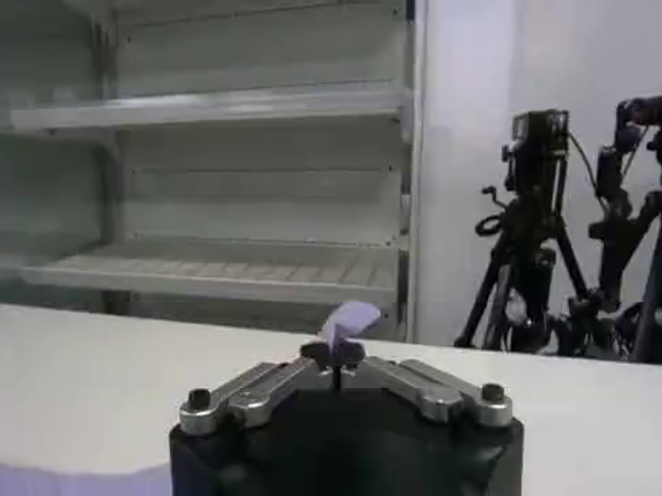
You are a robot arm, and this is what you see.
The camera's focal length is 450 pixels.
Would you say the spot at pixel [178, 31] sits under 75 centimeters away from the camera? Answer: no
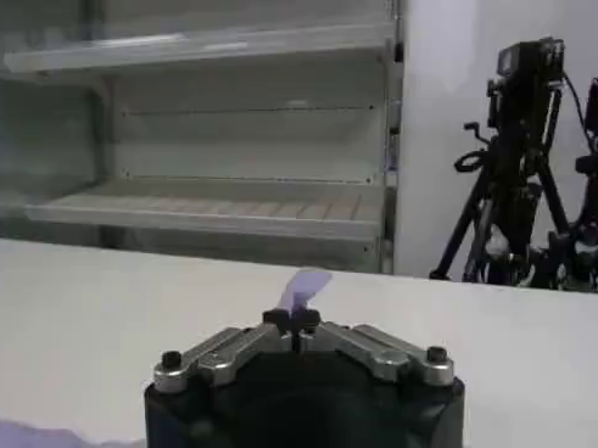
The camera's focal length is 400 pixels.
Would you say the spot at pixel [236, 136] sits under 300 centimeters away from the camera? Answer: yes
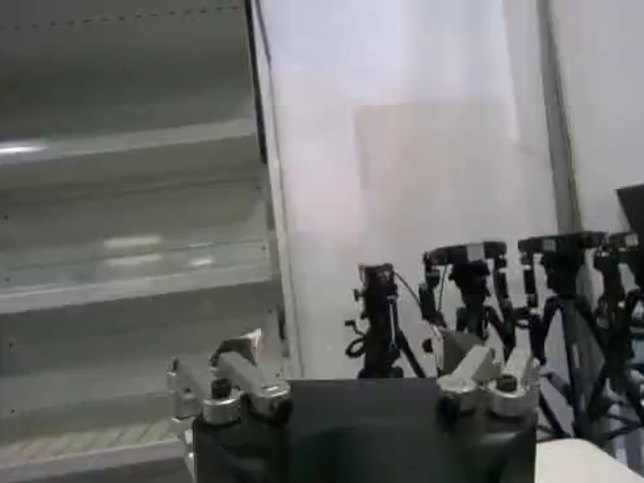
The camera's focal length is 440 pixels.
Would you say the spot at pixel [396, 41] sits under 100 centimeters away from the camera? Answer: no
